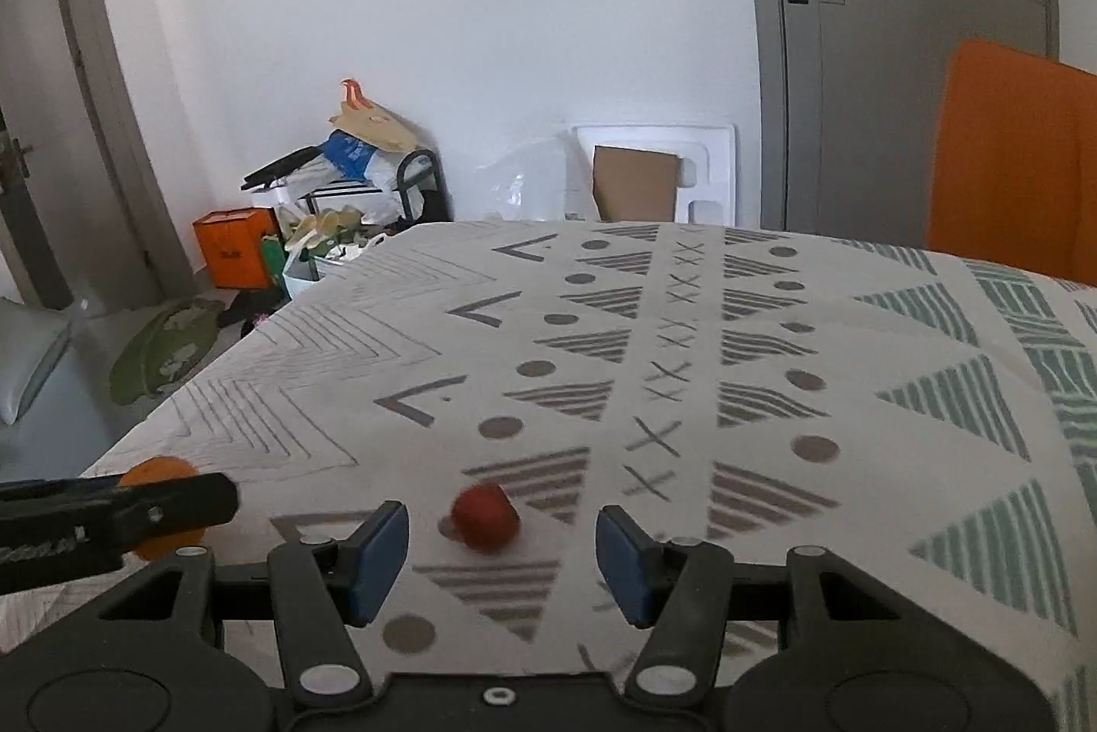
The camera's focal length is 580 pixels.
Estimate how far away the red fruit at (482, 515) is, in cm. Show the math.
Physical span ≈ 2.3 cm
Edges: (466, 490), (503, 547)
Span in pixels = √((503 - 466)² + (547 - 490)²) = 68 px
Depth = focal length · physical span / span in pixels = 580 · 2.3 / 68 = 19.6 cm
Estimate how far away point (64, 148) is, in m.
2.026
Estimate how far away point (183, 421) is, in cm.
29.3
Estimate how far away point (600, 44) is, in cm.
134.8
